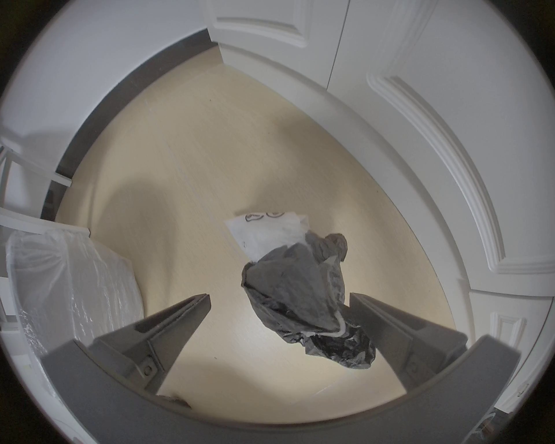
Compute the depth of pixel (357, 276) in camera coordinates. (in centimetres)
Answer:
21.6 cm
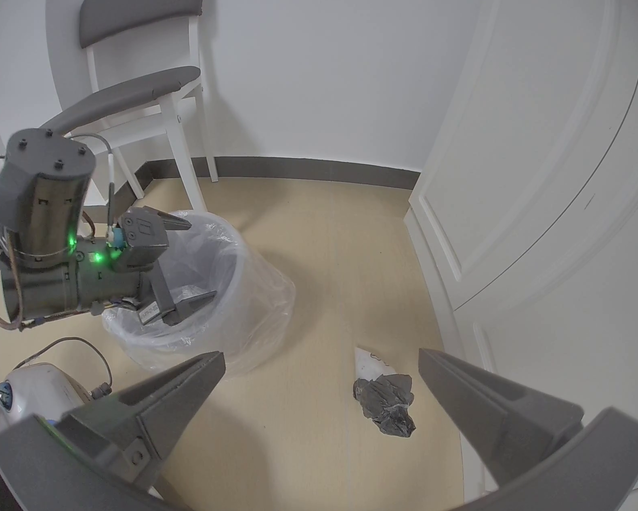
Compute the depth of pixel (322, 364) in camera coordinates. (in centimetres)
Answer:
42.2 cm
